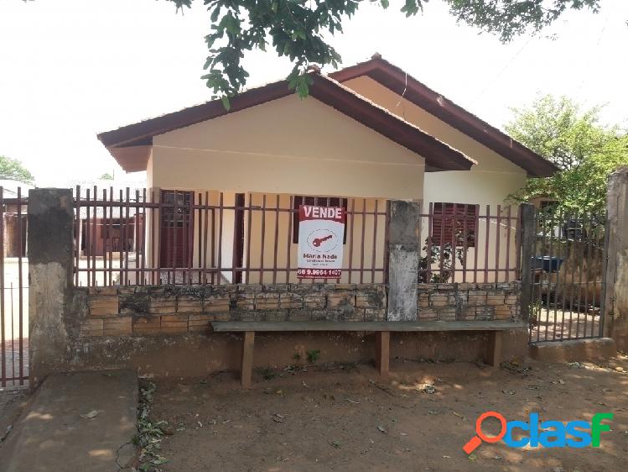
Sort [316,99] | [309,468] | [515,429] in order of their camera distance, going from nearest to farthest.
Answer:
[309,468]
[515,429]
[316,99]

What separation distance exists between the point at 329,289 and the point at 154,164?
3125 mm

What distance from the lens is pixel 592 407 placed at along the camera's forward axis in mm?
4917

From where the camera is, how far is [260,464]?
3574 millimetres

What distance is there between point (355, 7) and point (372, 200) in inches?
175

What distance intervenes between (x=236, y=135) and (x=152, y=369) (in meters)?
3.64

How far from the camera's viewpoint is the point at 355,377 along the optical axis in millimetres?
5282

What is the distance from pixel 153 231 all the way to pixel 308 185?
299cm

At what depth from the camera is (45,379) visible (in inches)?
178

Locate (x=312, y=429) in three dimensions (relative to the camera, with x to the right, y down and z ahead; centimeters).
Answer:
(-1, 168, 420)

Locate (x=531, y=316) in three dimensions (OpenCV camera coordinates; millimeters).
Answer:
(2873, 1059, 6397)

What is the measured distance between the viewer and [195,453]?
366cm

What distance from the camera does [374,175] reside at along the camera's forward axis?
7927 millimetres

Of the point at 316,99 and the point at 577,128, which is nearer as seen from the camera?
the point at 316,99

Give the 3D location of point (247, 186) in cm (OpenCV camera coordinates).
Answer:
(-101, -75, 735)

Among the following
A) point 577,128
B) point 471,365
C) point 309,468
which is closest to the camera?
point 309,468

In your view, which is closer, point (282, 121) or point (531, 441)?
point (531, 441)

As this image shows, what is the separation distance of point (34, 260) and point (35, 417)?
4.90 feet

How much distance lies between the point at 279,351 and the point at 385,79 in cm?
620

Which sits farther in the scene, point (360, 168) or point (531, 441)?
point (360, 168)

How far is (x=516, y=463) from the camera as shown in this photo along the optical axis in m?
3.74

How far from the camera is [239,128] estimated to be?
23.4ft

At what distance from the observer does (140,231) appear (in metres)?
5.12
